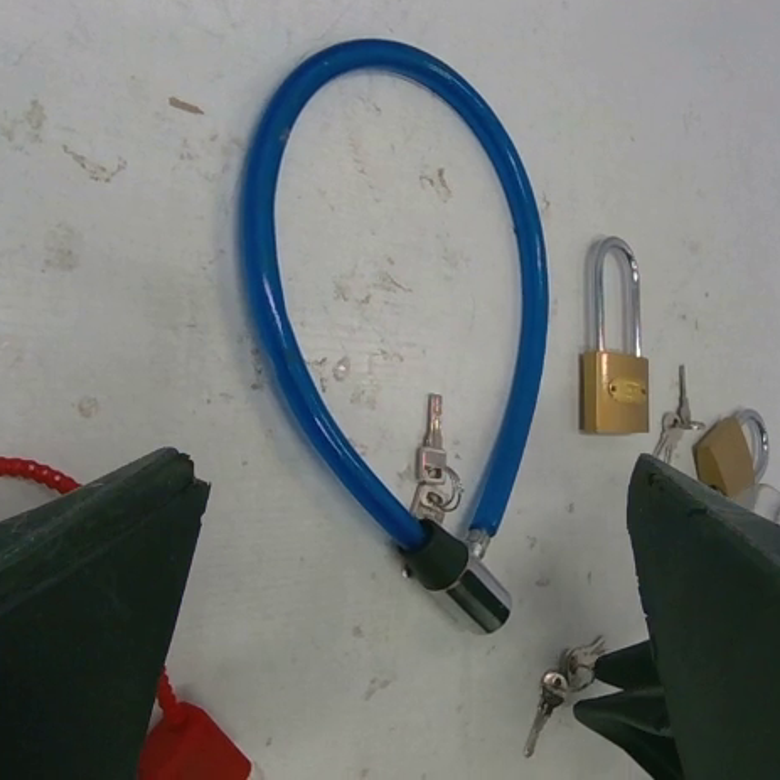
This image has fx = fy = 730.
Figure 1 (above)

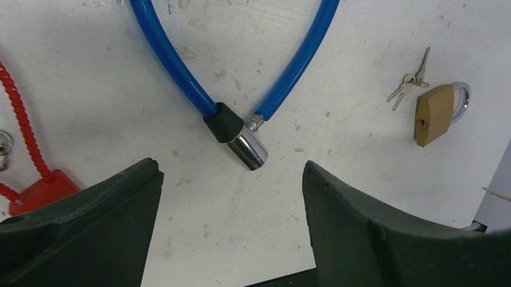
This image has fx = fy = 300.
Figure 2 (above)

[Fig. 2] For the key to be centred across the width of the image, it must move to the left.
